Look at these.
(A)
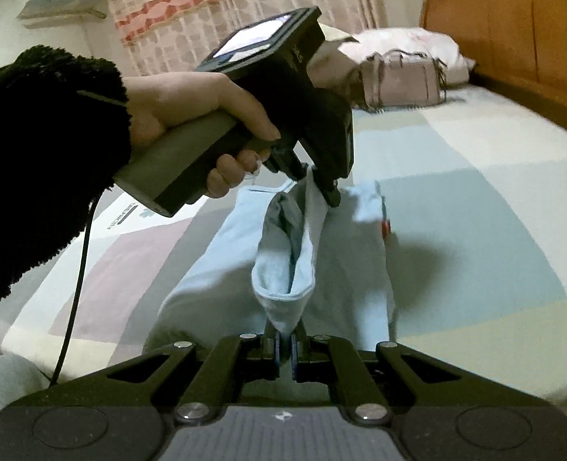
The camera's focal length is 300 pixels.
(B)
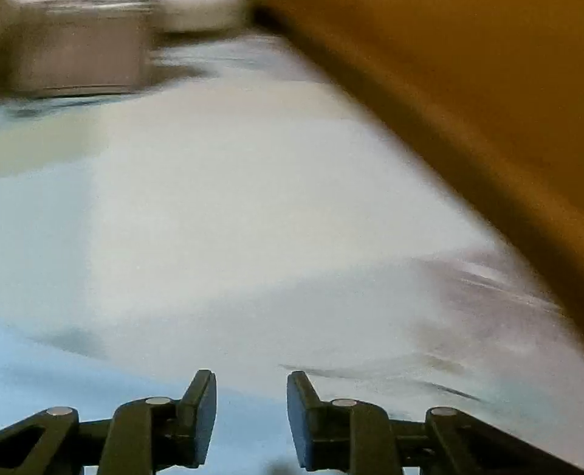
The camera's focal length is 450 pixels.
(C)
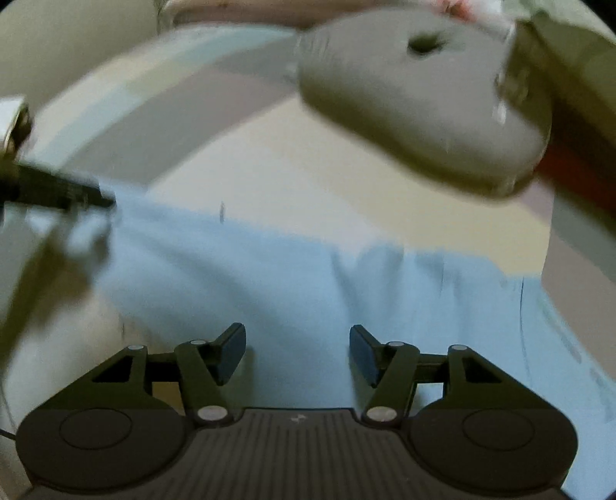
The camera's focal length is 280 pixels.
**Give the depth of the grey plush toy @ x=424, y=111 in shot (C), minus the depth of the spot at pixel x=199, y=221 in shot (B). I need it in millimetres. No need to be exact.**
-188 mm.

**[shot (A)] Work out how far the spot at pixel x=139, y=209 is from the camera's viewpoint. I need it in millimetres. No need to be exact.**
563 mm.

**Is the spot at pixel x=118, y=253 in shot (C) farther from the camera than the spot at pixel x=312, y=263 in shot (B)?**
No.

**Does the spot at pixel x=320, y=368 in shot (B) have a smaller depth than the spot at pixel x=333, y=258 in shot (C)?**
No.

